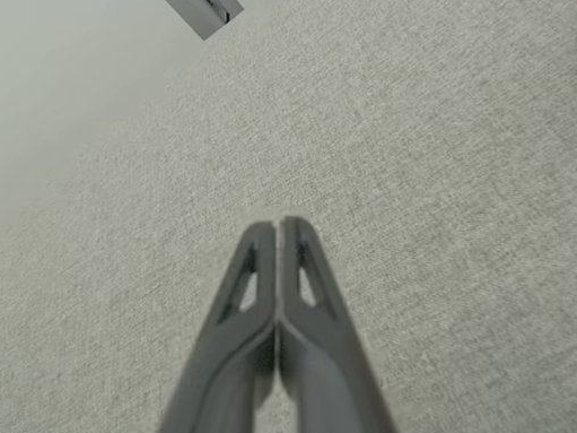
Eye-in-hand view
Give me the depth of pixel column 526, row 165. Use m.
About 0.171 metres from the camera.
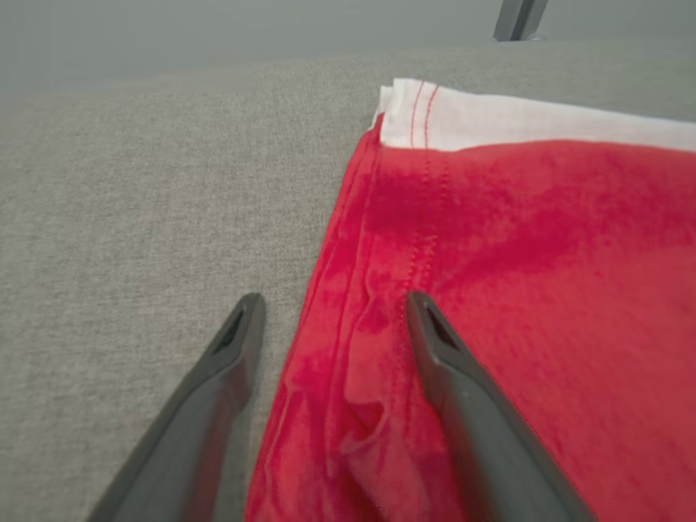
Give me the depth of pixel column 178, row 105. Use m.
About 0.150 metres from the camera.
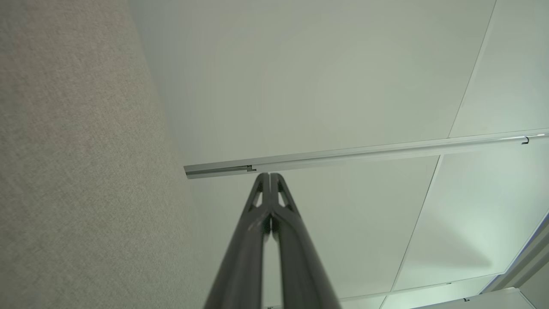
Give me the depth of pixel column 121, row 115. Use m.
About 0.230 metres from the camera.
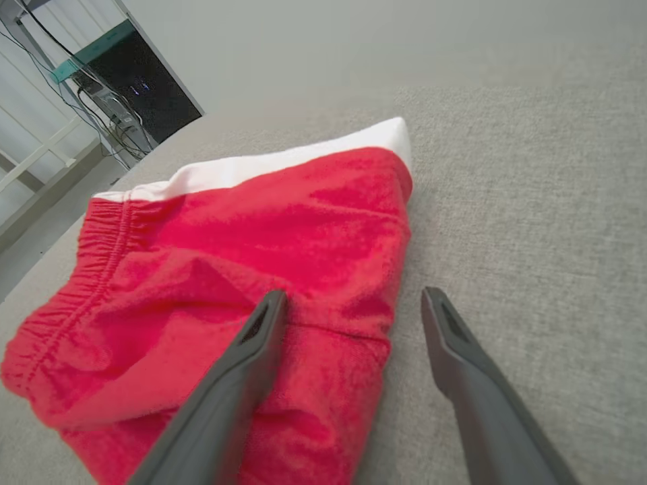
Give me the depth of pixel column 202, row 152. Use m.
About 0.358 metres from the camera.
